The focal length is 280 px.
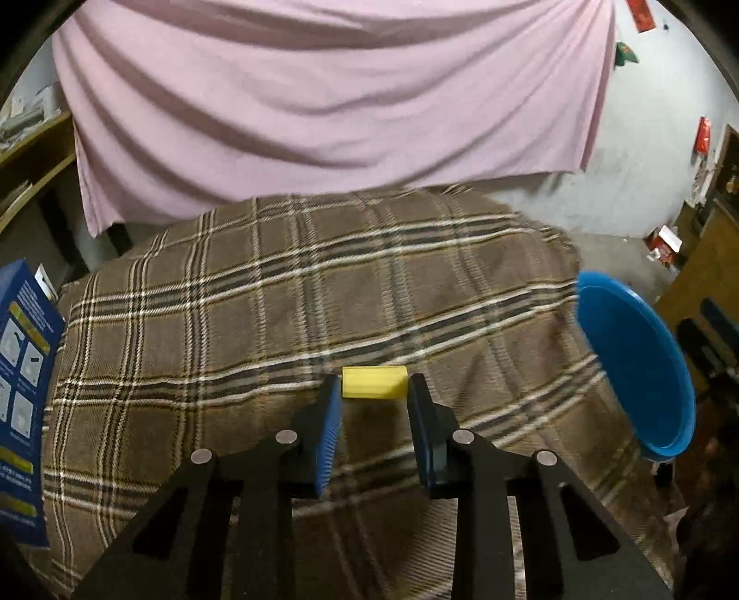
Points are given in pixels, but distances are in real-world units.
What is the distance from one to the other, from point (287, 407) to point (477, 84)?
3.024 feet

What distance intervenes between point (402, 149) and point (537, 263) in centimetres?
67.5

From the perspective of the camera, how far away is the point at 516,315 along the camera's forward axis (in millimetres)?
159

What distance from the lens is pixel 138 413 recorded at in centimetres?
10.7

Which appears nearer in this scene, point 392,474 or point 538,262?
point 392,474

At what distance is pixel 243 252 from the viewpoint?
17.1 centimetres

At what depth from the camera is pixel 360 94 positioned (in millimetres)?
573

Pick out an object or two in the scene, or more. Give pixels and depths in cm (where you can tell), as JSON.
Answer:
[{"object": "blue bin", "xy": [632, 359]}, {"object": "plaid blanket", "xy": [277, 300], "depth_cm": 15.5}, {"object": "blue carton", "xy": [22, 392]}, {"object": "small yellow box", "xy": [372, 381], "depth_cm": 12.2}]

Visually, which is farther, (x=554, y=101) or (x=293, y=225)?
(x=554, y=101)

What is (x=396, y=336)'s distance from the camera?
0.153 metres

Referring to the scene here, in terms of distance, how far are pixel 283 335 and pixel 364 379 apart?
53 millimetres

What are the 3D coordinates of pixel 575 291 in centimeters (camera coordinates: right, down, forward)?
(15.6, -1.6, 17.5)

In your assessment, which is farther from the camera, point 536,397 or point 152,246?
point 152,246

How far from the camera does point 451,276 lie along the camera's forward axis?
170mm

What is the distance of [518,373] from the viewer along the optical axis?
141 millimetres

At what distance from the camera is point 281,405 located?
12.5cm

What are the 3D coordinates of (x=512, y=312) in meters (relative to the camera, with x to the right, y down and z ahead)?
(0.087, 0.000, 0.160)

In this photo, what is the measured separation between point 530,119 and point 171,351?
3.532 feet
